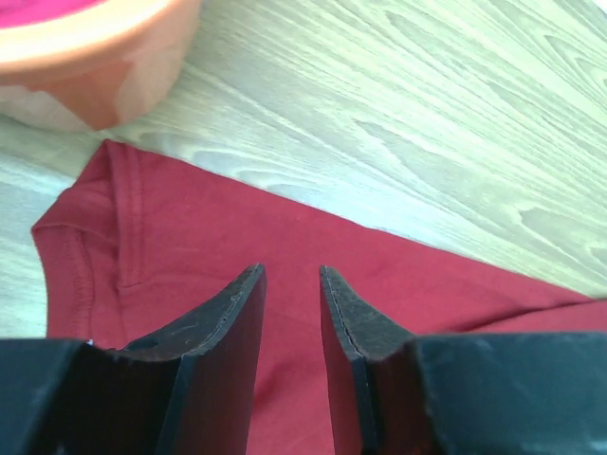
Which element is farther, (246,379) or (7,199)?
(7,199)

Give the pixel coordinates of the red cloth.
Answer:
(237, 237)

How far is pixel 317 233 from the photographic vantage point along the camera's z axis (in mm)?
281

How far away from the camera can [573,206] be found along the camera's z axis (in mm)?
376

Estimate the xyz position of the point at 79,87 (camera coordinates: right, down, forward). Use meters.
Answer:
(-0.086, -0.055, 0.139)

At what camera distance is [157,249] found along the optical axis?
243 mm

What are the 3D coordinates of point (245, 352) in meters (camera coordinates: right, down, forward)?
(-0.018, 0.034, 0.106)

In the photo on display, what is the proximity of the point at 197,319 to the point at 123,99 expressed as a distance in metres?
0.136

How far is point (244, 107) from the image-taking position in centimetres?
26.5

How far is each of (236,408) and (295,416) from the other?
213mm

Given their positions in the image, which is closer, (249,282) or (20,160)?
(249,282)

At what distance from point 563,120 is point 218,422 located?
1.410ft

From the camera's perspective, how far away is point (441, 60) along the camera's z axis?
0.319 m

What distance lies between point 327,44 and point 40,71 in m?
0.238

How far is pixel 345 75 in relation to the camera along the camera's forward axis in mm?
290

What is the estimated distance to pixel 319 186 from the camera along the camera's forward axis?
0.286 m

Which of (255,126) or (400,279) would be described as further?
(400,279)

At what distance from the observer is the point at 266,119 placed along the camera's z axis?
27.1 cm
